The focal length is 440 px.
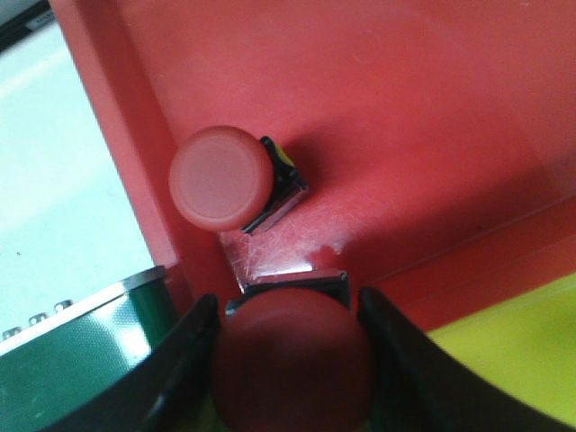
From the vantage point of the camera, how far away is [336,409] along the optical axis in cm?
8.6

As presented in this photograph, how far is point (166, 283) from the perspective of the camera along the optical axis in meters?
0.20

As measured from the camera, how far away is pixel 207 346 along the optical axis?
3.60 inches

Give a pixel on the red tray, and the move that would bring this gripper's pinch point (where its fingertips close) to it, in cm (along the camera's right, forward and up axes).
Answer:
(405, 118), offset (5.7, 10.6, 7.5)

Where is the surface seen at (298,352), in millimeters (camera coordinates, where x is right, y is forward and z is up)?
(3, 88, -29)

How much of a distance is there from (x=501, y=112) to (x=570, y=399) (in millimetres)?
134

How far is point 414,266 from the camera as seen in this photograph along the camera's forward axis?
21.4cm

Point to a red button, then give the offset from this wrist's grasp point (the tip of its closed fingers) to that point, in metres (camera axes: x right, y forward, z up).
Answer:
(292, 364), offset (-0.002, -0.029, 0.001)

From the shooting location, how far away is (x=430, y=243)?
21.4 centimetres

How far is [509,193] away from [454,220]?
0.03 m

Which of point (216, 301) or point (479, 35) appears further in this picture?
point (479, 35)

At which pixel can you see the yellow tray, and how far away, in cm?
(513, 352), 20.6 cm

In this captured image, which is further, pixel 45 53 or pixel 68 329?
pixel 45 53

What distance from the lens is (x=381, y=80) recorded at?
0.23 metres

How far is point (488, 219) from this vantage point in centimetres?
21.0

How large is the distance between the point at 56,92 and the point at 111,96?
67mm

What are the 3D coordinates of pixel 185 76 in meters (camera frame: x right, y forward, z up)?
(-0.056, 0.248, 0.072)

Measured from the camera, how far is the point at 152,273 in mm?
179

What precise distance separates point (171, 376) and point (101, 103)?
18.4 centimetres

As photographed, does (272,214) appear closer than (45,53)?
Yes
